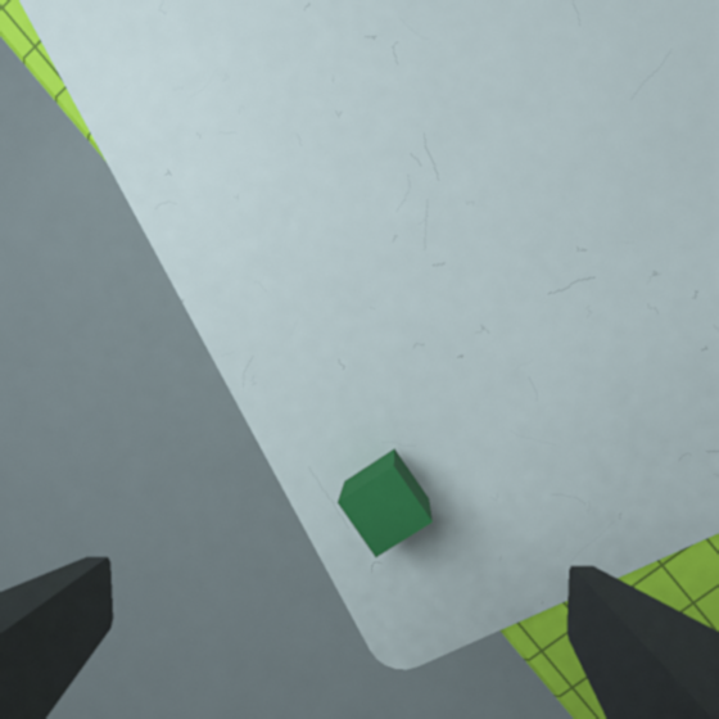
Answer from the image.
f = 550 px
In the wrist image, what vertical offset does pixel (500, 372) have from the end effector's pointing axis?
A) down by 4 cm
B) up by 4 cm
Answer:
B
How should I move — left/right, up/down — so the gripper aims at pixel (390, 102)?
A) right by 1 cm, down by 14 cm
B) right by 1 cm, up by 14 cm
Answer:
B
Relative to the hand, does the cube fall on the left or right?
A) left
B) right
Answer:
B
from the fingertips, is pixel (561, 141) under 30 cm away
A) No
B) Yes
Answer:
B
